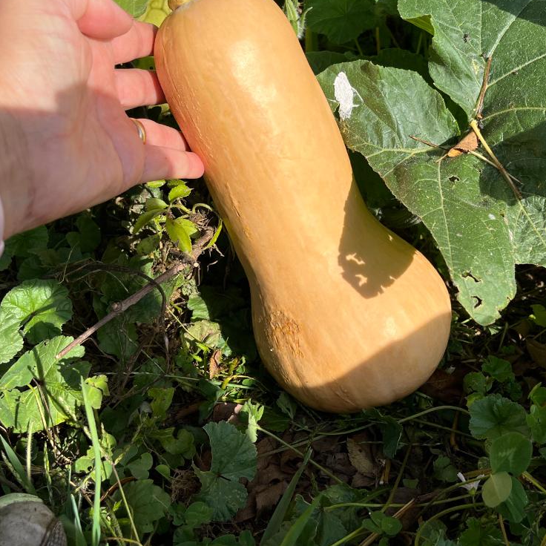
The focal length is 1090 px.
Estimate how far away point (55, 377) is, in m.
0.660
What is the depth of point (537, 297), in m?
0.749
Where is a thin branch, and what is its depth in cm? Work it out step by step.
Location: (142, 291)
Edge pixels: (57, 357), (214, 234)
Size in pixels = sqrt((214 - 57)^2 + (357 - 234)^2) = 199 px
True size: about 12.9 cm
Distance from the camera = focal length * true size / size in pixels = 1090 * 12.9 / 199 = 70.7 cm
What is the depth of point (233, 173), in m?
0.671
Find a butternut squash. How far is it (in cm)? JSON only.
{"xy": [297, 208], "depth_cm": 67.2}
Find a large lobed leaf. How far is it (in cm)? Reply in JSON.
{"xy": [518, 125], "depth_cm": 66.8}
